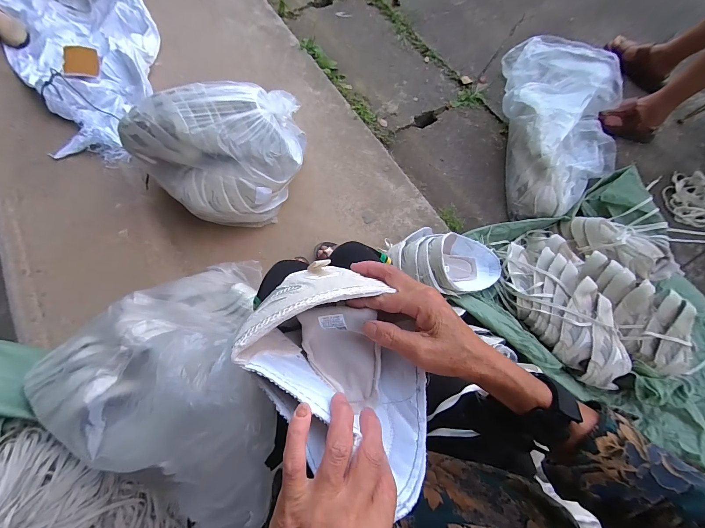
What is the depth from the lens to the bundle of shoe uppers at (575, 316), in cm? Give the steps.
Edges: (507, 247), (628, 373)
Actual size across the line of sight: about 36.1 cm
Size in pixels = sqrt((628 - 507)^2 + (373 - 247)^2) = 175 px
Focal length: about 310 px
Distance = focal length * actual size / size in pixels = 310 * 36.1 / 175 = 63.9 cm
